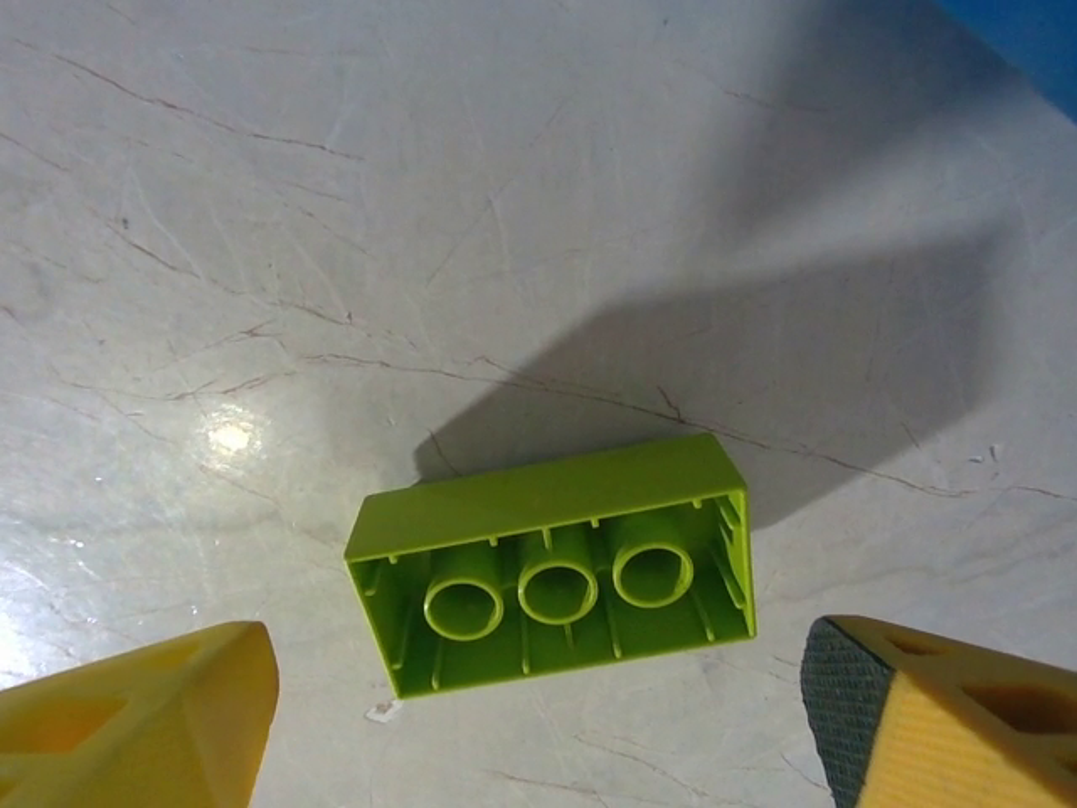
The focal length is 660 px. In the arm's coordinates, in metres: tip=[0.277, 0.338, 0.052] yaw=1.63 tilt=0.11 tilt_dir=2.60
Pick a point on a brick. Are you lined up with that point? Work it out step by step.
Brick: pixel (556, 564)
Going straight down, the gripper lands at: (533, 581)
Gap right in the picture ≈ 0.004 m
Gap up in the picture ≈ 0.004 m
Picture right, in the arm's axes = (cos(yaw), sin(yaw)) = (cos(1.63), sin(1.63)) = (-0.059, 0.998)
Picture up, in the arm's axes = (-sin(yaw), cos(yaw)) = (-0.998, -0.059)
Move = gap right * picture right + gap up * picture up = 0.004 * (-0.059, 0.998) + 0.004 * (-0.998, -0.059) = (-0.004, 0.004) m
New position = tip + move = (0.277, 0.338) + (-0.004, 0.004) = (0.273, 0.342) m
Distance to move = sqrt((-0.004)^2 + 0.004^2) = 0.006 m
Lined up (within 0.02 m)? 0.006 < 0.02, so yes
